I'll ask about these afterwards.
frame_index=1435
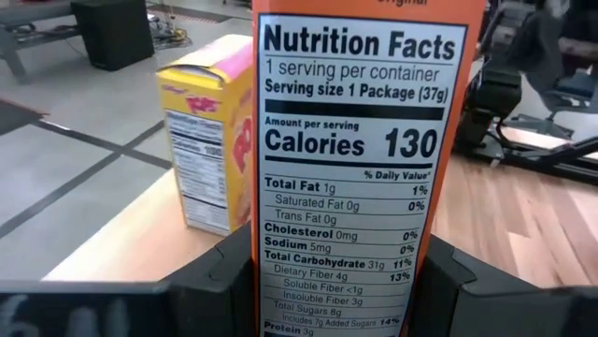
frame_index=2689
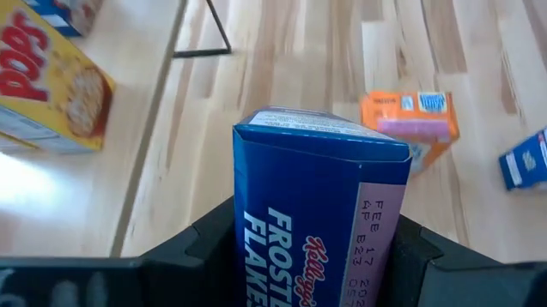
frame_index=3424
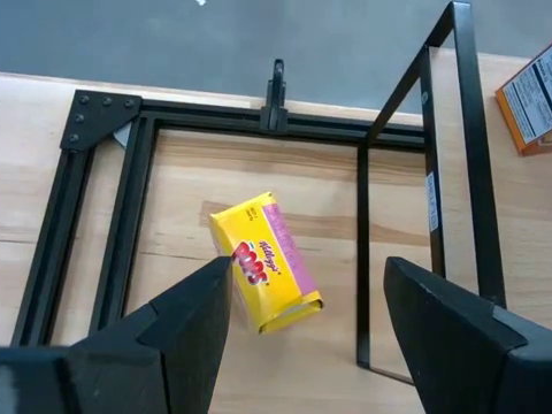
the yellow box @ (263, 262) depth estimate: 208 millimetres.
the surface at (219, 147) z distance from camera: 368 millimetres.
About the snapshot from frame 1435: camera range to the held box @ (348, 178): 60 millimetres.
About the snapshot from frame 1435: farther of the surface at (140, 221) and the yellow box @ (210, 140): The surface at (140, 221).
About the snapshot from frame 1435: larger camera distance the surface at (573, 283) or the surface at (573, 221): The surface at (573, 221).
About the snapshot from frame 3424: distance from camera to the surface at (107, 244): 320 millimetres.
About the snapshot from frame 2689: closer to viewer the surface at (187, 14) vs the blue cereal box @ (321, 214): The blue cereal box @ (321, 214).
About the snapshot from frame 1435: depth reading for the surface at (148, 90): 2652 millimetres.
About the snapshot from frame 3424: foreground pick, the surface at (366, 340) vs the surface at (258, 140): The surface at (366, 340).
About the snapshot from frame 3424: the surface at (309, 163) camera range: 369 millimetres.
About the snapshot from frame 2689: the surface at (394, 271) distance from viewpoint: 70 millimetres.
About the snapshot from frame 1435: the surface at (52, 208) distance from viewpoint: 1518 millimetres.
